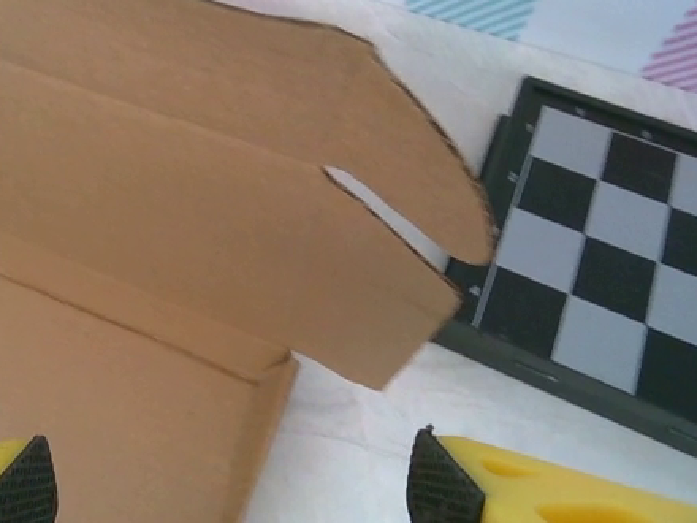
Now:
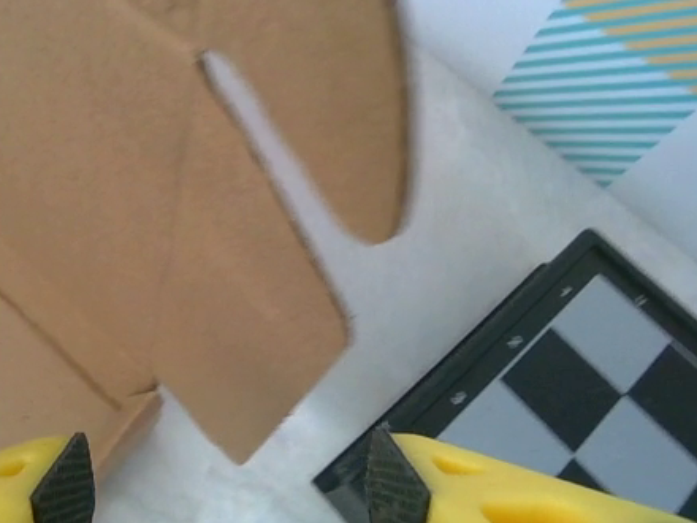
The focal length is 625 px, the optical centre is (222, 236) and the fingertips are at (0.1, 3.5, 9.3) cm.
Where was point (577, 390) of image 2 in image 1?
[580, 192]
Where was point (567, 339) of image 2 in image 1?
[550, 161]
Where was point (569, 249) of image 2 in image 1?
[519, 98]
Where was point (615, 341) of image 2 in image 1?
[582, 147]
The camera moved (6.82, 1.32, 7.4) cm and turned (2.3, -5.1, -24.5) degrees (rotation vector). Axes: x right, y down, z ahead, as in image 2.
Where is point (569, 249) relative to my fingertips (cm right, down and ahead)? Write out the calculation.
Same point in image 1: (519, 98)
Lens distortion: small
Without the rotation = (519, 98) rotated by (-2.3, 5.1, 24.5) degrees = (615, 271)
Parallax in x = 615 − 569 = 46 px
Pixels from centre = 615 − 222 = 393 px
Depth = (focal length × move right − pixels from centre × move ahead) ÷ parallax = (625 × 6.82 − 393 × 7.4) ÷ 46 = (4262.5 − 2908.2) ÷ 46 = 1354.3 ÷ 46 = 29.4 cm
Right of the camera ≈ 16.6 cm
Down from the camera ≈ 0.6 cm
From the fingertips = (right, down, depth) − fingertips = (16.6, 0.6, 29.4) − (0.1, 3.5, 9.3) = (16.5, -2.9, 20.1) cm
Between the fingers? no
